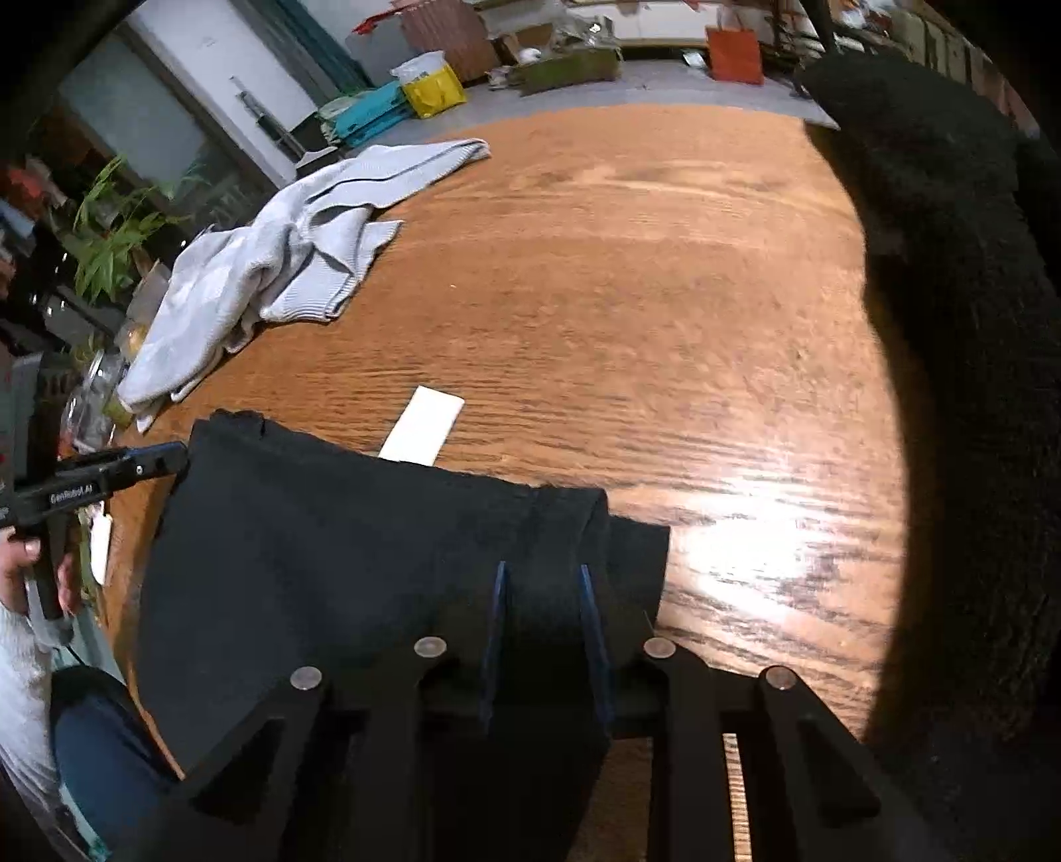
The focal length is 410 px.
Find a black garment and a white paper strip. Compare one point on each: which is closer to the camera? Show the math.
Black garment: pixel (330, 544), depth ≈ 15.9 cm
White paper strip: pixel (424, 425), depth ≈ 18.9 cm
Compare the depths: 15.9 < 18.9
Closer to the camera: black garment
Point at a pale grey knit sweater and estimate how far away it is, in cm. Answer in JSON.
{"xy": [265, 264], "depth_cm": 23.6}
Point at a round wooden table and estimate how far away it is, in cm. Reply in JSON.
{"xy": [630, 264], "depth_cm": 18.6}
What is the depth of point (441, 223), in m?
0.251
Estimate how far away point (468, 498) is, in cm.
15.8
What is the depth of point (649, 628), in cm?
8.2
